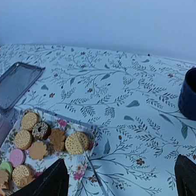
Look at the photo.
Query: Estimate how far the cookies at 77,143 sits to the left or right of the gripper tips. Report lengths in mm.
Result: left: 82
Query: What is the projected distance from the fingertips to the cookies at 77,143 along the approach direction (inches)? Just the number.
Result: 5.3
